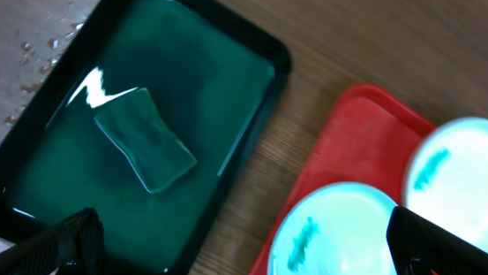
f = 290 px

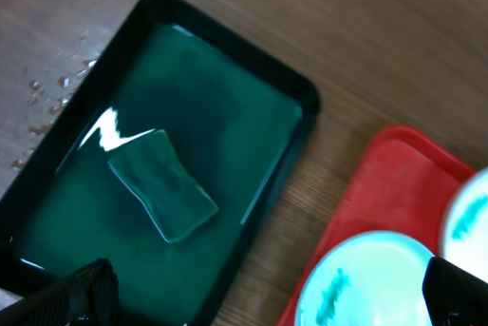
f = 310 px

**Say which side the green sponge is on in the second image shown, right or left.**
left

